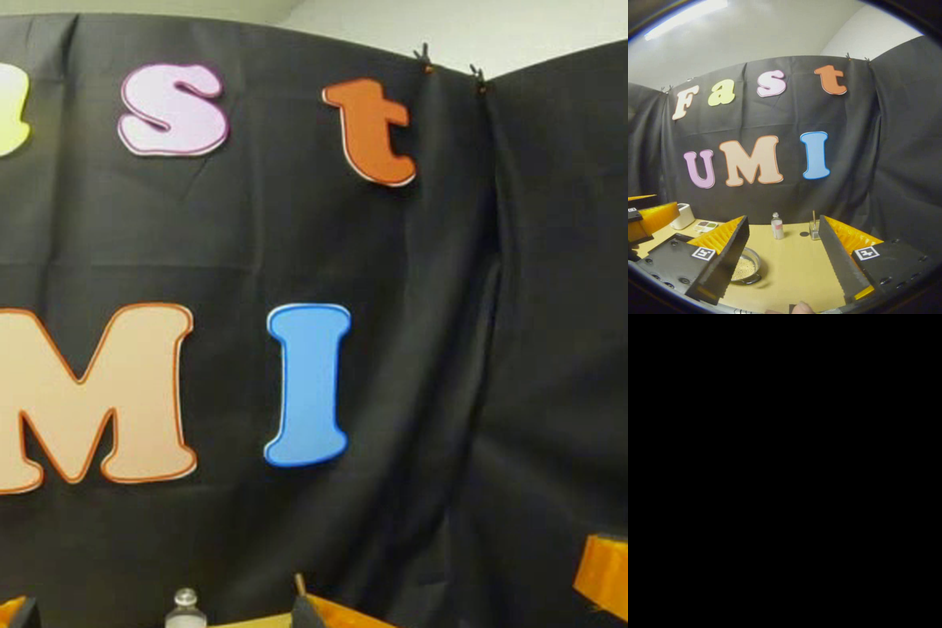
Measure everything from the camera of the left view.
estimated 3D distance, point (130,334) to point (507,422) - 62.7 cm
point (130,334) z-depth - 68.1 cm
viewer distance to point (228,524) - 71.9 cm
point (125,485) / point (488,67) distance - 110.6 cm
